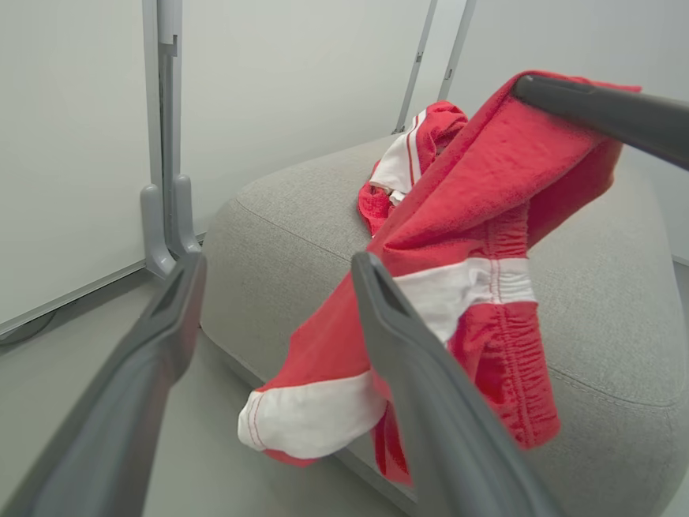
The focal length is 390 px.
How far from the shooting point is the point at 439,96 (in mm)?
1452

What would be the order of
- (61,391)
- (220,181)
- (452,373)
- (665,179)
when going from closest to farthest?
(452,373) → (61,391) → (220,181) → (665,179)

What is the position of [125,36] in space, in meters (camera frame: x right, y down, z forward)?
(-0.332, -0.339, 0.526)

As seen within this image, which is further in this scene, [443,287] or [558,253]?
[558,253]

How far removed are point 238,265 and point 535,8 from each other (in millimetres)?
1267

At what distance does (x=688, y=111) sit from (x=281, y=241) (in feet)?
1.203

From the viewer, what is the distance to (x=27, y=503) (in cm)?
4.8

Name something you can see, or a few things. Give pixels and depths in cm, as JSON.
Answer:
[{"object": "held garment", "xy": [481, 224], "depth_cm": 17.2}]

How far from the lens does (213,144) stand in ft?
2.570

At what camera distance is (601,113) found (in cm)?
16.1

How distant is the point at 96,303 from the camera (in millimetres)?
728

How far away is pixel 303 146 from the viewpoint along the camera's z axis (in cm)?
106.8

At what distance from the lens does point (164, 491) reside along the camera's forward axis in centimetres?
49.5

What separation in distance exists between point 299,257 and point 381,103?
1.077m

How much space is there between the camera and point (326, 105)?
1071 mm

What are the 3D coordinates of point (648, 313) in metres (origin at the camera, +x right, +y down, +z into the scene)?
(0.292, 0.053, 0.410)

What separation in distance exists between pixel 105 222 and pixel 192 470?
1.418ft

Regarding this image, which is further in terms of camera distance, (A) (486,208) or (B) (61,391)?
(B) (61,391)
